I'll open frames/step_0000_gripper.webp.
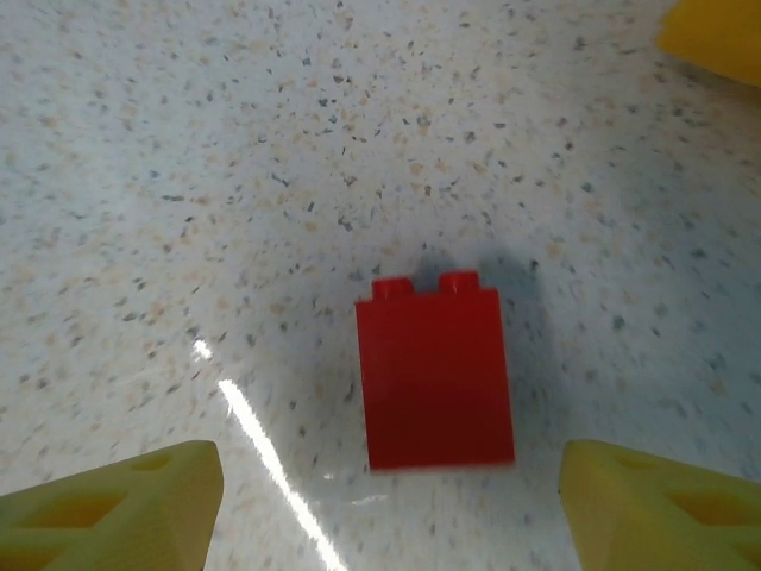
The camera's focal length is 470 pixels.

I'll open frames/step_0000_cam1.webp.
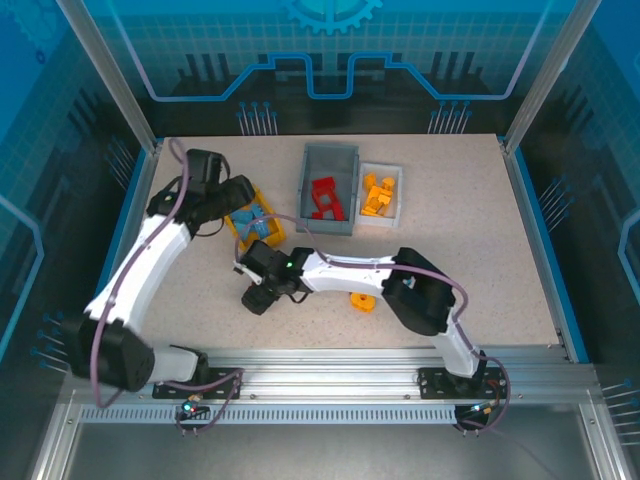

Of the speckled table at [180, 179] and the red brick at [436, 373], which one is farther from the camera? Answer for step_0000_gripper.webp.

Given the red brick at [436, 373] and the speckled table at [180, 179], the farther one from the lens is the speckled table.

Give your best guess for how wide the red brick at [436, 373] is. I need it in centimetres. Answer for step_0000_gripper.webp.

A grasp on the red brick at [436, 373] requires a jaw opening of about 3.2 cm.

